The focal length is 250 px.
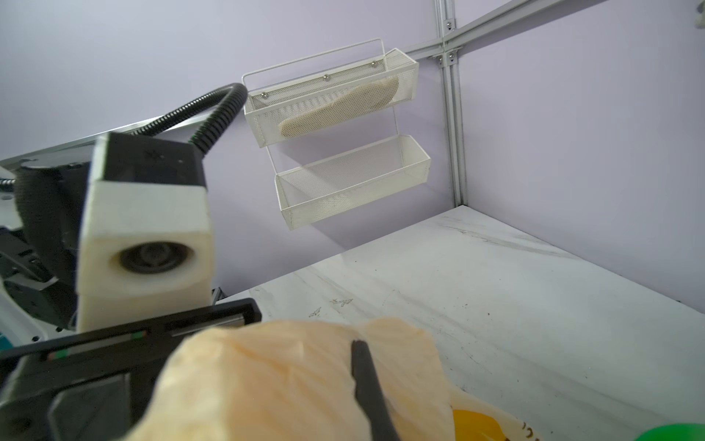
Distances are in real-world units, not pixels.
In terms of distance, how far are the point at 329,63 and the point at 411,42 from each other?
20.5 cm

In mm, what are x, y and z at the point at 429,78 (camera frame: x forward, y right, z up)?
(625, 206, 320)

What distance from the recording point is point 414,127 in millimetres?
653

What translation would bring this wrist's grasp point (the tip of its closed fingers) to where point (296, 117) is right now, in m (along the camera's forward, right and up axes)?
(0.355, -0.093, 0.213)

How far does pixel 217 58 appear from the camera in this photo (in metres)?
0.507

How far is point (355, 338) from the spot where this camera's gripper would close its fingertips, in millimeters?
7

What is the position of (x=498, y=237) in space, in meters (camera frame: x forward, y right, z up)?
(0.539, 0.327, -0.049)

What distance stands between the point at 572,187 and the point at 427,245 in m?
0.279

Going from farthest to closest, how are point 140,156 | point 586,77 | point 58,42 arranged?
point 58,42 → point 586,77 → point 140,156

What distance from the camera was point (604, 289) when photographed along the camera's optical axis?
0.363 m

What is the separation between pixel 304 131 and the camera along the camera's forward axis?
18.65 inches

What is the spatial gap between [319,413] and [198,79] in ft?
2.035

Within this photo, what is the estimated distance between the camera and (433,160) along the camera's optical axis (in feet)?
2.276

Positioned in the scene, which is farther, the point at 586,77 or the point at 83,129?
the point at 83,129

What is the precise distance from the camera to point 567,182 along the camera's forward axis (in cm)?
43.3

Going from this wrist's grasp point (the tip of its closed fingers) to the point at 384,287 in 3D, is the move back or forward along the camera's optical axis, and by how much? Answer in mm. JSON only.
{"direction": "forward", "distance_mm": 399}

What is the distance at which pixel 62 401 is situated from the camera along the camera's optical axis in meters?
0.082

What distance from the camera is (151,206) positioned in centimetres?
7.1

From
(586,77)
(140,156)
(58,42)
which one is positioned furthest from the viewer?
(58,42)

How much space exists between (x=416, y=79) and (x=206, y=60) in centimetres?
42.4

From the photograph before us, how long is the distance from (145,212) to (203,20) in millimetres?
591

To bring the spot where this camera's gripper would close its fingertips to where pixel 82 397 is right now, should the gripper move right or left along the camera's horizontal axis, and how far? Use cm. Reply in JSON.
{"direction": "left", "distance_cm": 9.1}

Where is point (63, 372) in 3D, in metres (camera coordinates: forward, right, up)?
(0.088, -0.101, -0.053)

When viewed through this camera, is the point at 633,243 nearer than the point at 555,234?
Yes

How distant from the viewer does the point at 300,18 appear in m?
0.521

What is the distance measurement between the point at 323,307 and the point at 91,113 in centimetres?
57.9

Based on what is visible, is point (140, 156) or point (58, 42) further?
point (58, 42)
